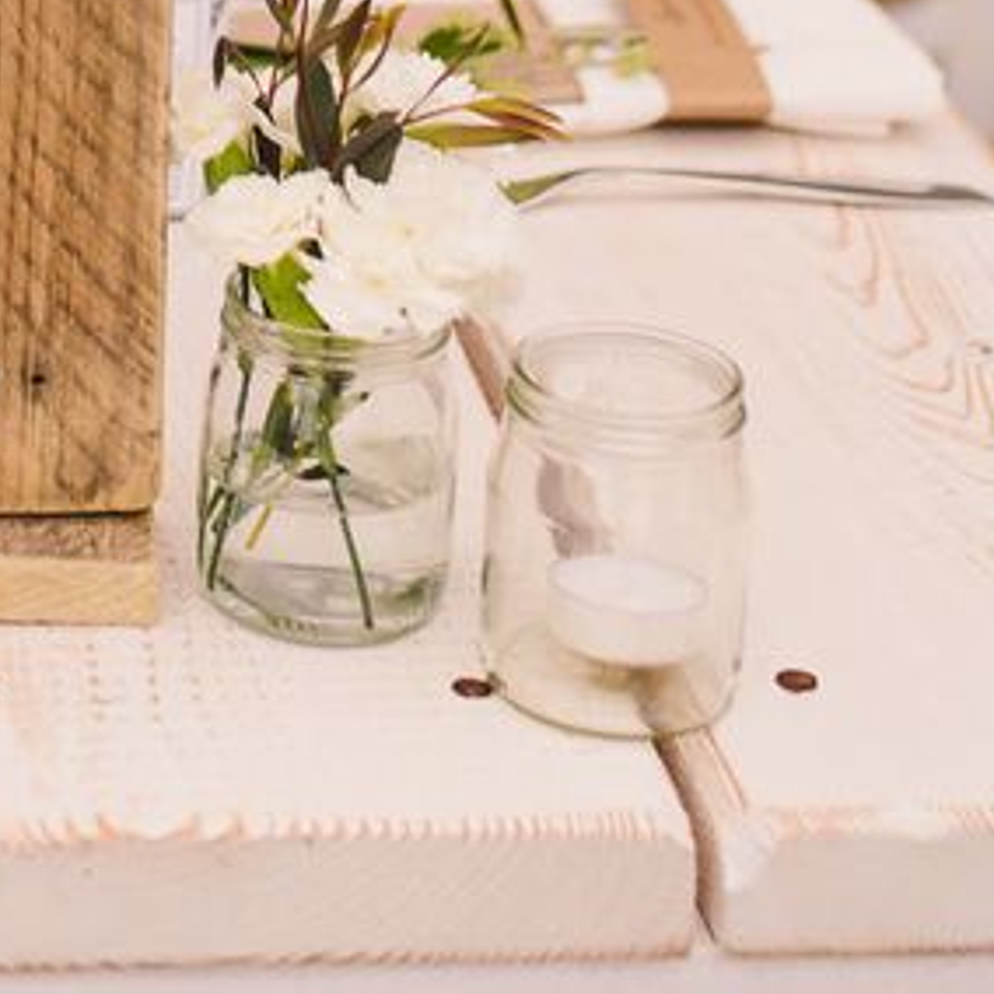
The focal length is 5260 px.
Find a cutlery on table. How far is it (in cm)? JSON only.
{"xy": [761, 187], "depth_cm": 165.9}
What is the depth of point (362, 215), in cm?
138.3
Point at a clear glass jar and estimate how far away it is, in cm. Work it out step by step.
Pixel: (617, 533)
Opposite edges: (614, 736), (621, 330)
Size in pixels = √((621 - 614)² + (736 - 330)²) = 406 px
True size ≈ 10.5 cm
Depth = focal length × true size / size in pixels = 5260 × 10.5 / 406 = 136.0 cm
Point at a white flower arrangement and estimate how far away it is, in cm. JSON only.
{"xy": [355, 159], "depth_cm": 140.0}
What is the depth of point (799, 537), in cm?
145.4
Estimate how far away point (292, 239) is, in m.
1.380
